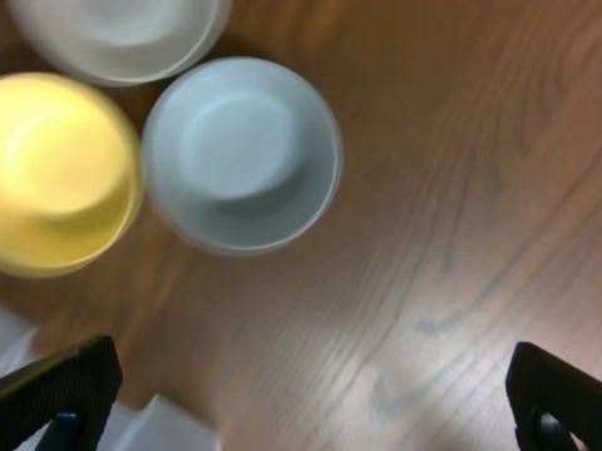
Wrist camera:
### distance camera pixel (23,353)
about 0.309 metres

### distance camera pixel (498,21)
about 0.296 metres

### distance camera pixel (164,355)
about 0.319 metres

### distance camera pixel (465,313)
about 0.328 metres

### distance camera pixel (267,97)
about 0.294 metres

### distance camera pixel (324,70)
about 0.294 metres

